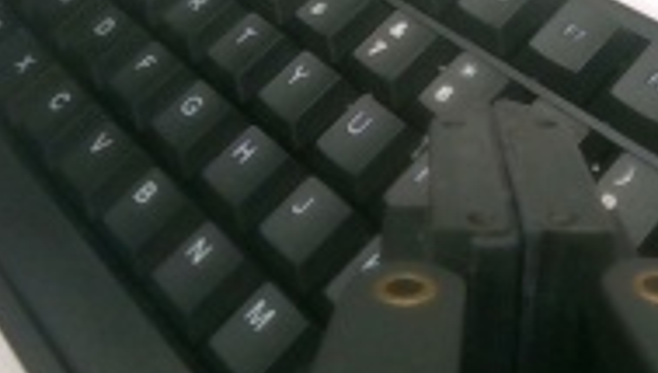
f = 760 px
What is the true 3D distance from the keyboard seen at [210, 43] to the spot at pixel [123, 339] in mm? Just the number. 67
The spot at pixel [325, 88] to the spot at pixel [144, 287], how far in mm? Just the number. 52
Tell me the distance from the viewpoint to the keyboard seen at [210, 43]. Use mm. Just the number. 173
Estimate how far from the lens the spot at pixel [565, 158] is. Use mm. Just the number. 85
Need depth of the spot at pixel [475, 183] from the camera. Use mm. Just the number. 82
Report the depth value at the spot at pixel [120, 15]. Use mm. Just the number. 183
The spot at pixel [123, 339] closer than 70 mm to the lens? No
